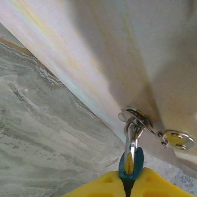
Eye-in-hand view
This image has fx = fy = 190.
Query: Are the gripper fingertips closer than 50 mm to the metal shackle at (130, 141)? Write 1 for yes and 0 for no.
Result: 1
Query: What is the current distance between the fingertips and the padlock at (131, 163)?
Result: around 15 mm
